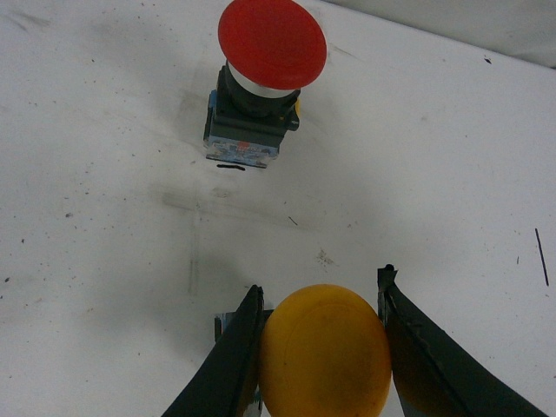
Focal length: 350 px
> What's the depth to the red button at column 261, row 78? No need to be exact. Spell it out.
one hundred seventeen millimetres
> Work out how far the yellow button at column 324, row 351 is from the camera's viewpoint. No need to be exact. Spell it out.
eighty millimetres
> The point at column 295, row 389 to the yellow button at column 324, row 351, how far? No need to be exact. Spell it out.
eleven millimetres
> Along the viewing direction, how far away is the point at column 466, row 54? No need to be exact. Spell it out.
two hundred sixty-two millimetres
> depth from camera for the point at column 295, row 389
No need to be exact. Spell it out.
seventy-seven millimetres
